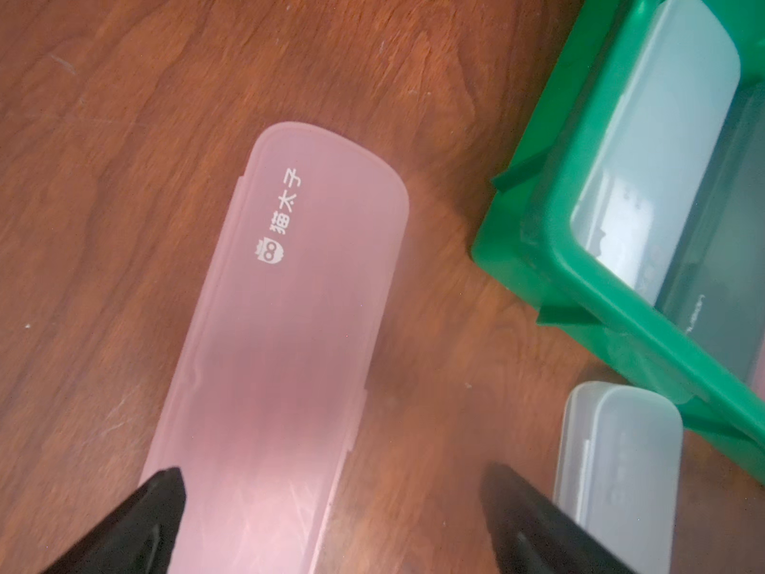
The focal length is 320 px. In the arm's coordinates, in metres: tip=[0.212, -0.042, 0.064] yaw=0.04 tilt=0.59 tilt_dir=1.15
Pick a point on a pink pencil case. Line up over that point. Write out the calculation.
Pink pencil case: pixel (257, 427)
Going straight down, the gripper lands at: (309, 431)
Error right in the image: about -0.020 m
Error up in the image: about 0.003 m
Image right, in the arm's axes = (cos(yaw), sin(yaw)) = (cos(0.04), sin(0.04)) = (0.999, 0.040)
Image up, in the arm's axes = (-sin(yaw), cos(yaw)) = (-0.040, 0.999)
Move = error right * image right + error up * image up = -0.020 * (0.999, 0.040) + 0.003 * (-0.040, 0.999) = (-0.020, 0.002) m
New position = tip + move = (0.212, -0.042) + (-0.020, 0.002) = (0.192, -0.040) m
Length of the move = sqrt((-0.020)^2 + 0.002^2) = 0.02010 m
Lined up before the move (within 0.02 m)? 0.02010 >= 0.02, so no
